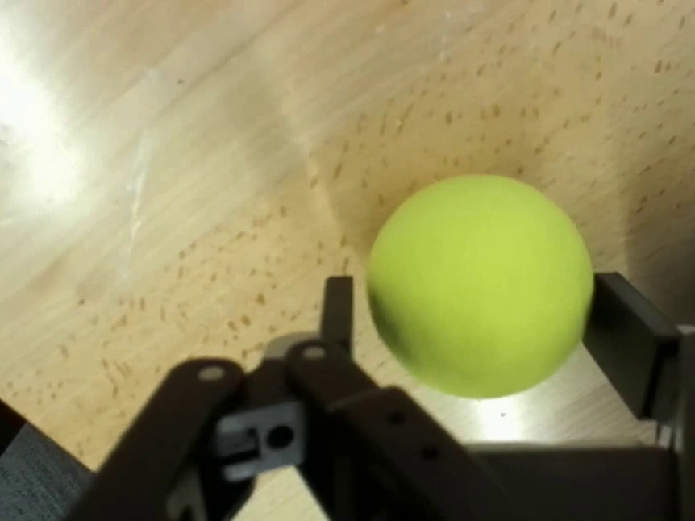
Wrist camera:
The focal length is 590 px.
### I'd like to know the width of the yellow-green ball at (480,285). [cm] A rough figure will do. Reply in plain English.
That'd be about 6 centimeters.

